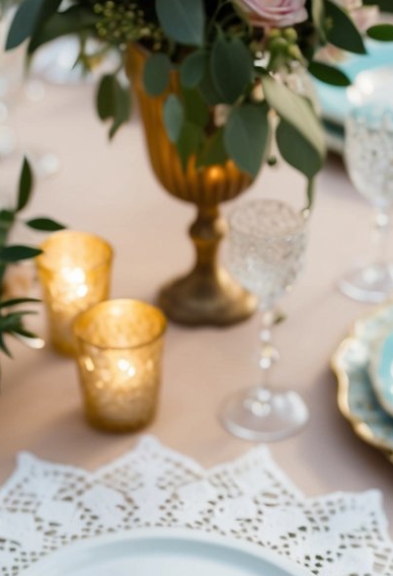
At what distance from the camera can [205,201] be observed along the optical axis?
1.31m

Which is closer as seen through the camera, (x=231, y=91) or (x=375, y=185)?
(x=231, y=91)

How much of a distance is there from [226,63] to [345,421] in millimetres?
357

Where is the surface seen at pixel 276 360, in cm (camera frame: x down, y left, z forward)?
(7, -8, 126)

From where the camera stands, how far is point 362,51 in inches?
45.2

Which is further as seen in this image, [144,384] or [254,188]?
[254,188]

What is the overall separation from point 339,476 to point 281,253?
0.21m

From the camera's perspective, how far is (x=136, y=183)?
5.22 feet

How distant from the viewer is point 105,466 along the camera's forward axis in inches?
43.9

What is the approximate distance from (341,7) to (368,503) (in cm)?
45

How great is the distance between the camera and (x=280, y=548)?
101cm

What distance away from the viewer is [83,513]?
41.5 inches

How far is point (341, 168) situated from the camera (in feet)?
5.34

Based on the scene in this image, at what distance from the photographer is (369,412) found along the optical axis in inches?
45.5

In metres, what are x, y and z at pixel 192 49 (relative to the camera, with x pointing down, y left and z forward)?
(-0.22, 0.00, 1.16)

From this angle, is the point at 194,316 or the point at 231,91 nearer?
the point at 231,91

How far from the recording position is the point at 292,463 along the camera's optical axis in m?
1.12

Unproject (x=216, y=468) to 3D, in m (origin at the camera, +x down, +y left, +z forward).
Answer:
(0.16, -0.02, 1.11)

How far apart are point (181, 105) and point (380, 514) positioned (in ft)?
1.36

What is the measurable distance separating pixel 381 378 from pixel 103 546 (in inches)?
13.3

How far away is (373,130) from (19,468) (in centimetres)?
53
